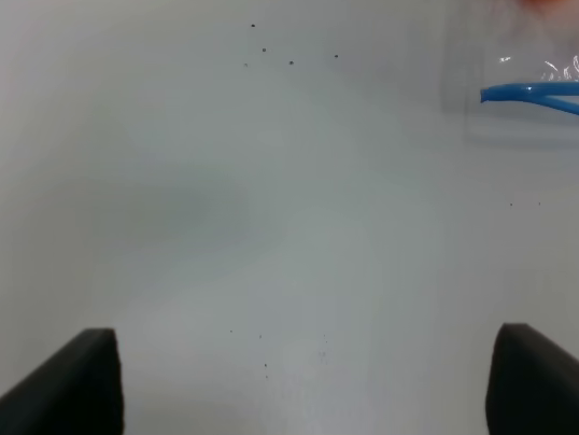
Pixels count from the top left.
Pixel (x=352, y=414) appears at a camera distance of 313 millimeters.
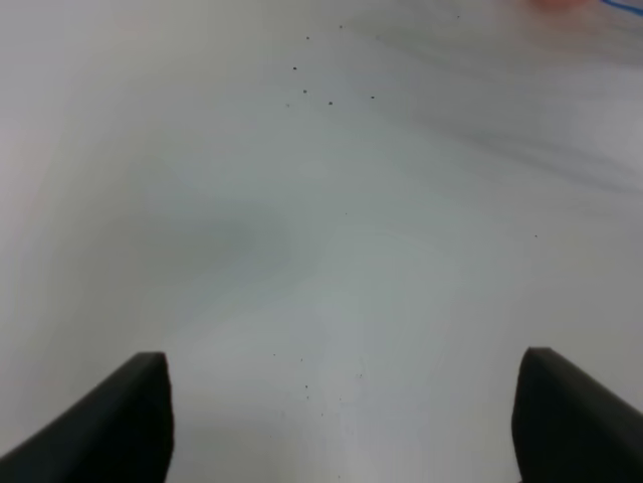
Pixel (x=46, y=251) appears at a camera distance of 330 millimeters.
